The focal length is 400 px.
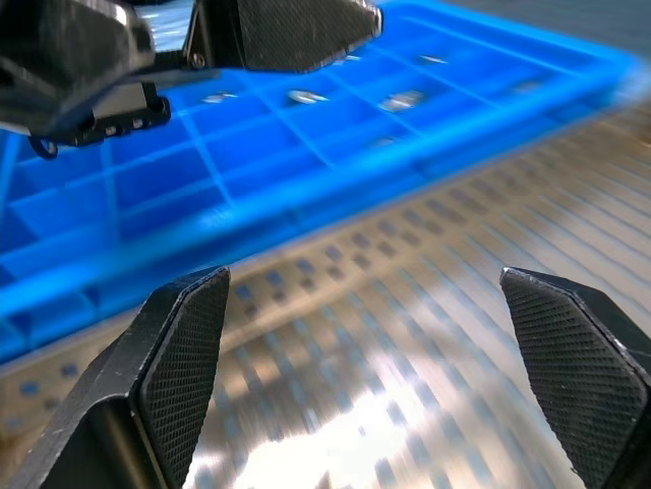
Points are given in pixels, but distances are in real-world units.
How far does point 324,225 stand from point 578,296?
0.467 feet

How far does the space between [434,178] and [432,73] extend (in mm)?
113

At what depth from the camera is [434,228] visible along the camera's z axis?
205 millimetres

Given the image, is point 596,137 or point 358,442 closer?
point 358,442

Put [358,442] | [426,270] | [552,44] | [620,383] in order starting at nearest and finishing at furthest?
[620,383] → [358,442] → [426,270] → [552,44]

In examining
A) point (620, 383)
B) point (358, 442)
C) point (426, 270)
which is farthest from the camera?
point (426, 270)

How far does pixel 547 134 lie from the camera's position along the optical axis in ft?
0.793

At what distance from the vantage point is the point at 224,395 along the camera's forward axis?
154mm

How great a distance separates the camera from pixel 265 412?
148mm

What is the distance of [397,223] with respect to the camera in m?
0.210

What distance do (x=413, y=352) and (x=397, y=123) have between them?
14.9 centimetres

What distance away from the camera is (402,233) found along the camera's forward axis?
8.06 inches

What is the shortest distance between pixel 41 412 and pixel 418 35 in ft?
1.172

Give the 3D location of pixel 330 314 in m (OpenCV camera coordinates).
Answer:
(0.004, 0.030, 0.177)

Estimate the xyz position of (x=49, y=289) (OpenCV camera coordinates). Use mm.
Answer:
(-111, 18, 162)

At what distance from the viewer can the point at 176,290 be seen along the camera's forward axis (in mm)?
80

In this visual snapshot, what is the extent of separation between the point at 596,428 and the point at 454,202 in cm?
15.9

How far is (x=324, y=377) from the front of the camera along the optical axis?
157 millimetres

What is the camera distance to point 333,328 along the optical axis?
0.172 meters

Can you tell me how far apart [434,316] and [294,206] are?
0.082m

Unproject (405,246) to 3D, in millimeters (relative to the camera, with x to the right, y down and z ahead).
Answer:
(42, 0, 200)

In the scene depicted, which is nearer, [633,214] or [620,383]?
[620,383]

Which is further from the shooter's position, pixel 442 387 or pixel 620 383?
pixel 442 387
